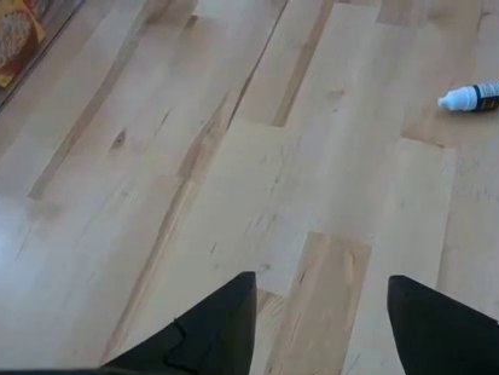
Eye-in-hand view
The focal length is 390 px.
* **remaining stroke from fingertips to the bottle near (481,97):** 20 centimetres
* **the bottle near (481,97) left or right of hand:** right
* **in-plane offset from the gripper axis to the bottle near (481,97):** 13 centimetres to the right and 4 centimetres up
